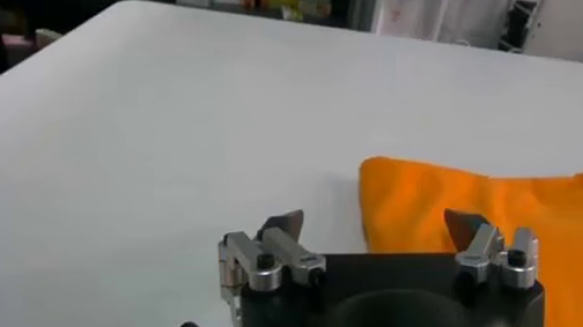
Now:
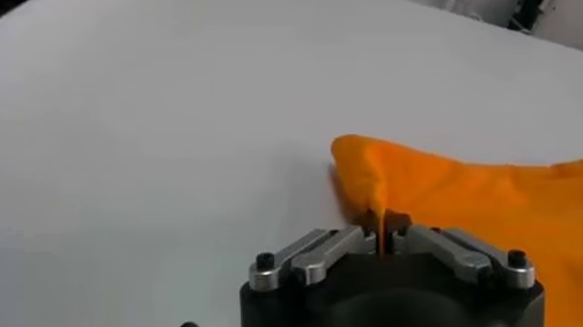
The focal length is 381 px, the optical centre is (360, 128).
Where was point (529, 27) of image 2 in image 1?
[519, 46]
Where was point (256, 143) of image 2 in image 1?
[208, 182]
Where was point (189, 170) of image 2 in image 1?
[137, 213]
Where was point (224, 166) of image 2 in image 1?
[174, 207]
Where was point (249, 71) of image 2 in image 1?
[208, 115]
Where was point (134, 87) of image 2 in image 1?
[92, 142]
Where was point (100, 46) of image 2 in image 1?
[63, 109]
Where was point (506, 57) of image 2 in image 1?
[475, 73]
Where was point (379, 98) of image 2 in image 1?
[339, 127]
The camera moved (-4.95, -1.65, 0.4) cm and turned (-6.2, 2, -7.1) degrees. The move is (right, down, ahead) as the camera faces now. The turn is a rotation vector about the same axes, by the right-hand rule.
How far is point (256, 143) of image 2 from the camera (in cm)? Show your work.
In image 1: (208, 182)
Lens distortion: small
With the camera's turn undone = (208, 182) rotated by (6.2, -2, 7.1) degrees = (190, 121)
Parallax in x = 190 - 256 = -66 px
Pixels from centre = 190 - 360 = -170 px
Depth = (focal length × move right - pixels from centre × move ahead) / parallax = (381 × (-4.95) - (-170) × 0.4) / (-66) = (-1885.95 - (-68)) / (-66) = -1817.95 / (-66) = 27.5 cm
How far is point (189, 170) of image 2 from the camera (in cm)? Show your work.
In image 1: (137, 213)
Lens distortion: small
With the camera's turn undone = (137, 213) rotated by (6.2, -2, 7.1) degrees = (116, 143)
Parallax in x = 116 - 189 = -73 px
Pixels from centre = 116 - 360 = -244 px
Depth = (focal length × move right - pixels from centre × move ahead) / parallax = (381 × (-4.95) - (-244) × 0.4) / (-73) = (-1885.95 - (-97.6)) / (-73) = -1788.35 / (-73) = 24.5 cm
